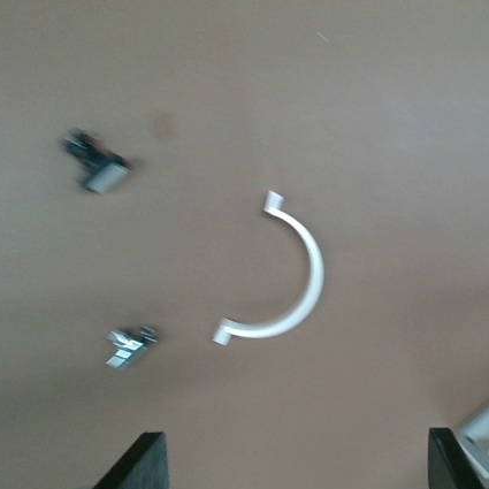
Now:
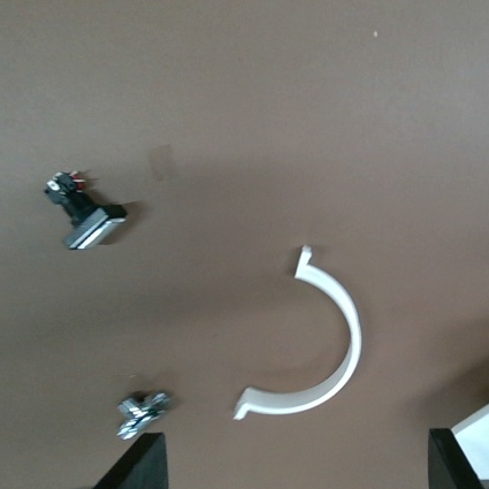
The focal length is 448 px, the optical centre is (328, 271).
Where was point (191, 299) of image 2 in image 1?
[179, 238]
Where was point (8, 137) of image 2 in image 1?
[33, 100]
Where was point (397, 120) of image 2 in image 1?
[340, 98]
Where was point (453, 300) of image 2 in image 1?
[389, 239]
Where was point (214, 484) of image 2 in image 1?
[192, 416]
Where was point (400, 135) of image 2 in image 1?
[343, 109]
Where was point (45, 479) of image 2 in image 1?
[30, 419]
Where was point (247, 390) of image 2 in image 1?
[224, 321]
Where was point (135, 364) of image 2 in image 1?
[126, 298]
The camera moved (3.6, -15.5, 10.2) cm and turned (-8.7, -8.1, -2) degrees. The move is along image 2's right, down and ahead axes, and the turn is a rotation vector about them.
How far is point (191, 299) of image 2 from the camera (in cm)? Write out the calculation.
Match in image 1: (179, 238)
Lens distortion: small
With the camera's turn undone = (179, 238) rotated by (8.7, 8.1, 2) degrees = (246, 167)
Parallax in y = 167 - 299 = -132 px
Pixels from centre = 167 - 271 = -104 px
Depth = (focal length * move down - pixels from centre * move ahead) / parallax = (448 * (-15.5) - (-104) * 10.2) / (-132) = (-6944 - (-1060.8)) / (-132) = -5883.2 / (-132) = 44.6 cm
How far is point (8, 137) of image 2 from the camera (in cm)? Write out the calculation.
Match in image 1: (33, 100)
Lens distortion: small
With the camera's turn undone = (33, 100) rotated by (8.7, 8.1, 2) degrees = (107, 25)
Parallax in y = 25 - 137 = -112 px
Pixels from centre = 25 - 271 = -246 px
Depth = (focal length * move down - pixels from centre * move ahead) / parallax = (448 * (-15.5) - (-246) * 10.2) / (-112) = (-6944 - (-2509.2)) / (-112) = -4434.8 / (-112) = 39.6 cm
